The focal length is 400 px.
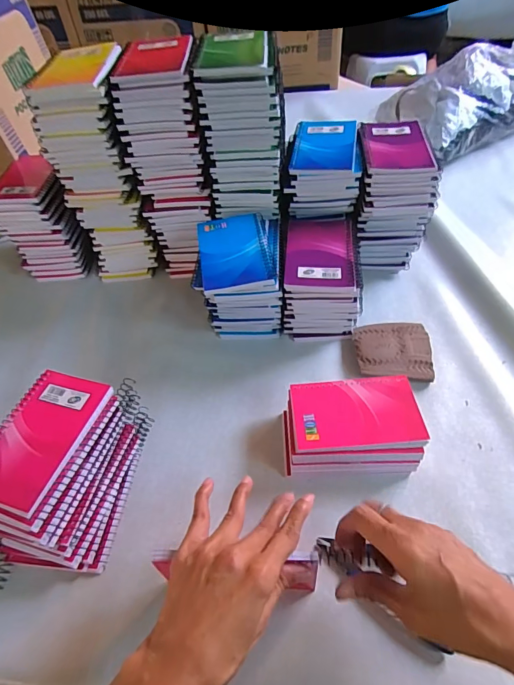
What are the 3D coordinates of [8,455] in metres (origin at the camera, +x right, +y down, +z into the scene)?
(-0.227, 0.104, 0.366)

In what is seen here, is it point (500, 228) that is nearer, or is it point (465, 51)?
point (500, 228)

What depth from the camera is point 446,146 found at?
77.4 cm

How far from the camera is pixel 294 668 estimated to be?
12.92 inches

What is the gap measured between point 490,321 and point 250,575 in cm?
45.6

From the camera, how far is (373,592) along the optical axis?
0.914ft

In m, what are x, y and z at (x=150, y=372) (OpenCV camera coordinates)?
(-0.142, 0.040, 0.534)

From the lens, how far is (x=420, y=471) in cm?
42.3

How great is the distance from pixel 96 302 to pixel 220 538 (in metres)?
0.459

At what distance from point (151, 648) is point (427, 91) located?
982mm

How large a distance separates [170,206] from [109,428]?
332mm

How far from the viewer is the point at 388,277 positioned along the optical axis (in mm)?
617

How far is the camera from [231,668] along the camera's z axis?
0.818 ft

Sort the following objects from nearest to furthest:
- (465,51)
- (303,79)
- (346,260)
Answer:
(346,260) → (465,51) → (303,79)

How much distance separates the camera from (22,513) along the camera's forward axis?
1.092 ft

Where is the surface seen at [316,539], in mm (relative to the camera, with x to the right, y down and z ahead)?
(58, 190, 387)

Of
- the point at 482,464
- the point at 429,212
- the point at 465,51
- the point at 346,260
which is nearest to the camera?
the point at 482,464

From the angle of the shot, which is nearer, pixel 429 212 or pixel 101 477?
pixel 101 477

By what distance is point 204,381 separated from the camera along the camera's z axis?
52.2cm

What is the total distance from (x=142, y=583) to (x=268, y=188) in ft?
1.551

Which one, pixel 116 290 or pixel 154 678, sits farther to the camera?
pixel 116 290

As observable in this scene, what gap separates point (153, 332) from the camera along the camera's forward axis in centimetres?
58.0

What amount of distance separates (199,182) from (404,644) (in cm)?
54.7
